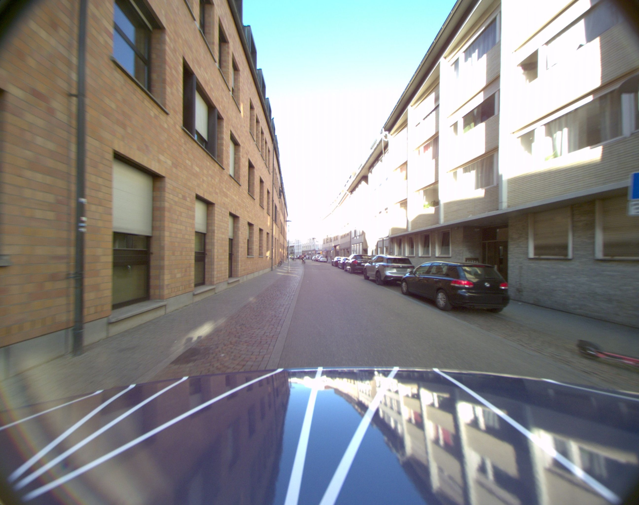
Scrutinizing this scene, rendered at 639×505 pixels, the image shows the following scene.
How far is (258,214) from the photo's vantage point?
15.7 m

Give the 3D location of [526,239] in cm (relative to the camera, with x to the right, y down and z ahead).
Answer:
(707, -52, 769)

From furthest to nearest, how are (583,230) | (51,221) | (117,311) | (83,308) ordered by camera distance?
(583,230), (117,311), (83,308), (51,221)

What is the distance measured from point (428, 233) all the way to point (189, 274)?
12.7m

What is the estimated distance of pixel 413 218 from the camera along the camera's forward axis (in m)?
14.7

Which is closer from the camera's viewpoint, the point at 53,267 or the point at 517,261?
the point at 53,267

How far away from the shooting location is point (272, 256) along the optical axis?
21193mm

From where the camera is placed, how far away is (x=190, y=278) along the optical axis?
22.8 ft

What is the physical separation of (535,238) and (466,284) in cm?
374

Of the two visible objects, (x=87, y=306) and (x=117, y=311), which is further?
(x=117, y=311)

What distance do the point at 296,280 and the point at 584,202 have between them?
12259 millimetres

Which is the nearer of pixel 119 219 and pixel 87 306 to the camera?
pixel 87 306

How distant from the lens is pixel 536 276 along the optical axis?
729 cm

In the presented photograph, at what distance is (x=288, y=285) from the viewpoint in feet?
41.2

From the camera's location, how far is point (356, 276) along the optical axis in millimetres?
17844

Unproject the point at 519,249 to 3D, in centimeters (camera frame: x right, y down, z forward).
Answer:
(705, -20, 797)

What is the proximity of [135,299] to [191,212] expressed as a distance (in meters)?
2.84

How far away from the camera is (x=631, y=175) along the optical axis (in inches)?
197

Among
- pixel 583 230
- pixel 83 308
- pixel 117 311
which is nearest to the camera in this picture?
pixel 83 308

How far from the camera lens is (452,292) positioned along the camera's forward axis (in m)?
6.12

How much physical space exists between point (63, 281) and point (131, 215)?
6.95ft

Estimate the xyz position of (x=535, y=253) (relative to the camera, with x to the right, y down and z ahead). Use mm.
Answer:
(7153, -35, 7467)

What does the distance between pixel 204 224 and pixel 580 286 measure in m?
11.9
